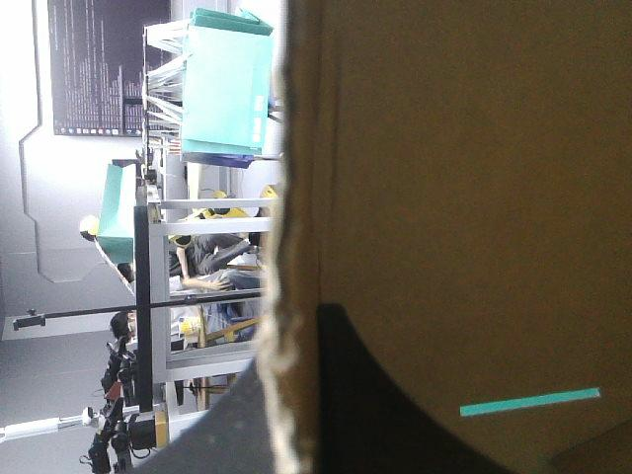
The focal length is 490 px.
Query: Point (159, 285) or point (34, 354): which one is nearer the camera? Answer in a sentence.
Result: Point (159, 285) is nearer the lens.
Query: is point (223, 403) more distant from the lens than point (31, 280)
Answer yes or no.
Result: no
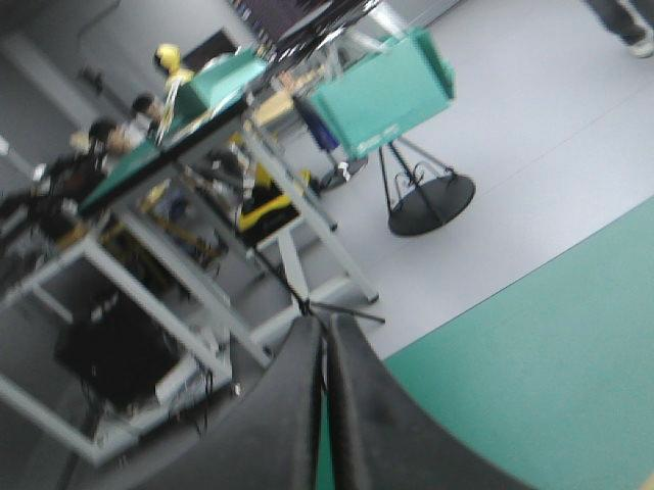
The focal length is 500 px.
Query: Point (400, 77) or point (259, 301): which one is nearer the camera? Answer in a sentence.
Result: Point (400, 77) is nearer the lens.
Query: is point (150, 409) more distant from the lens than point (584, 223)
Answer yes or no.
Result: yes
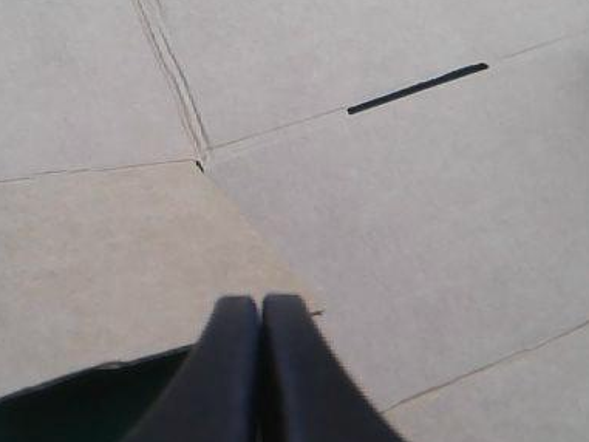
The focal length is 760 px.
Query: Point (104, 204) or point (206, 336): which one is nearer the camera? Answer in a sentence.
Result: Point (206, 336) is nearer the lens.
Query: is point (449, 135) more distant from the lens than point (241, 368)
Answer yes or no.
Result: yes
